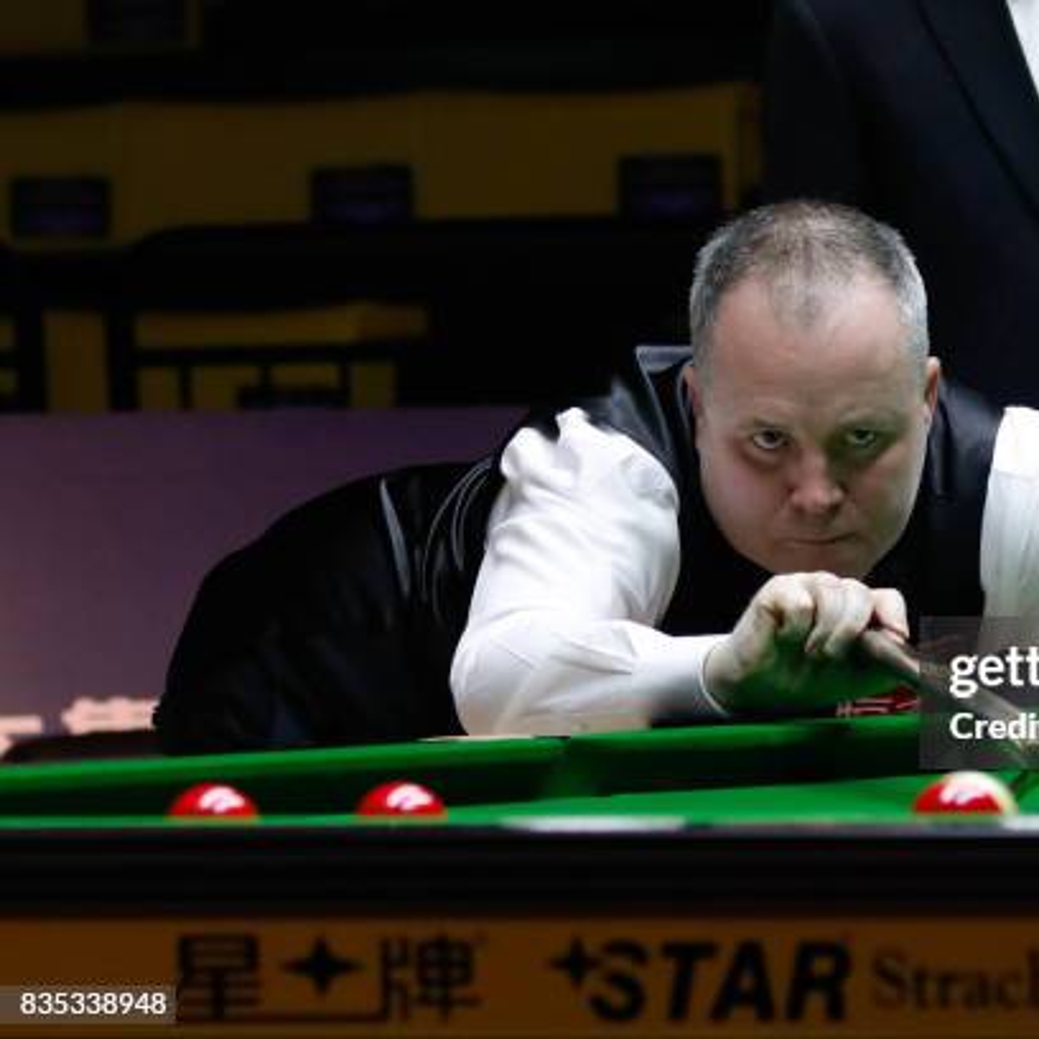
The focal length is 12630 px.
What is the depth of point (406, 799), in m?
7.818
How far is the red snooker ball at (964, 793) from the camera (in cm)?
776.4
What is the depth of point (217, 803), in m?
7.815
